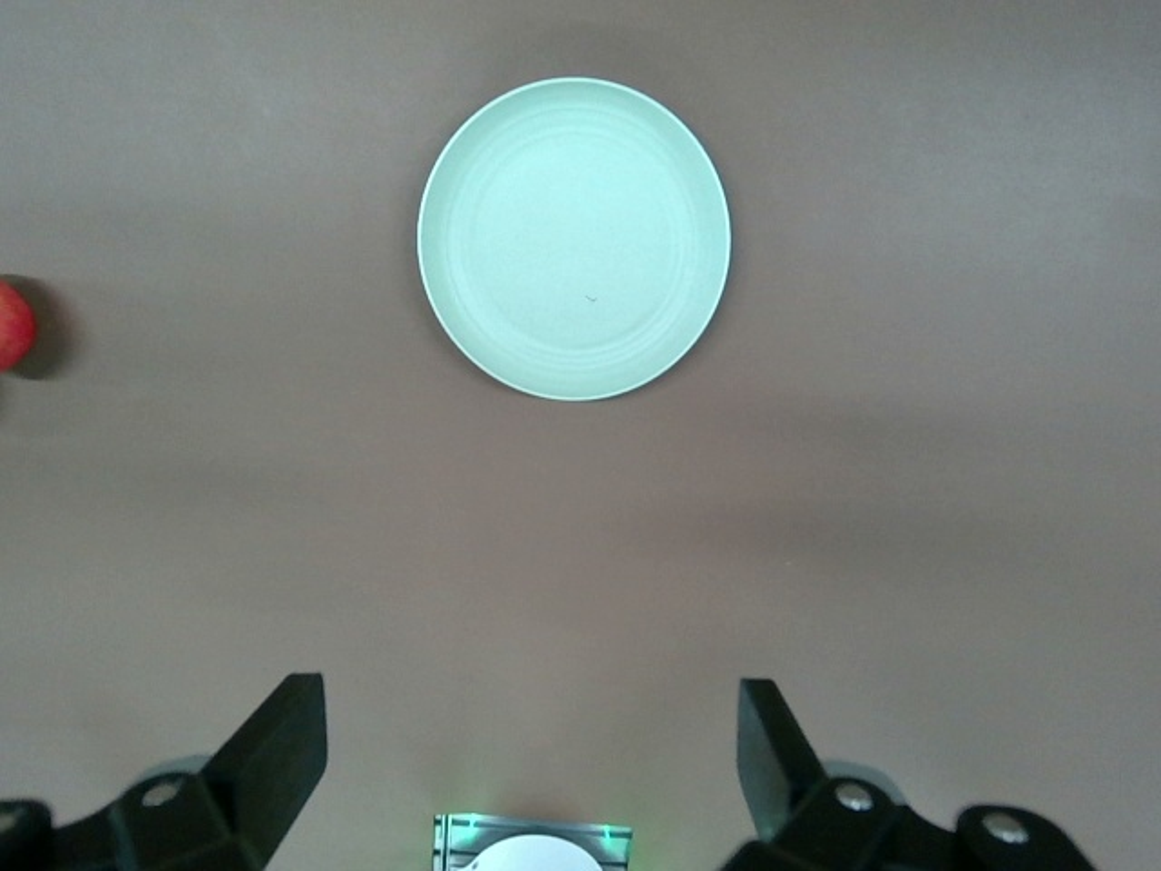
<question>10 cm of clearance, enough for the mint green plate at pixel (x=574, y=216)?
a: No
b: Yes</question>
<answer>a</answer>
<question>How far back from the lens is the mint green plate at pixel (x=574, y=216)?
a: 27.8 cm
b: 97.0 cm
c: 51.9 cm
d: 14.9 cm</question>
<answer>c</answer>
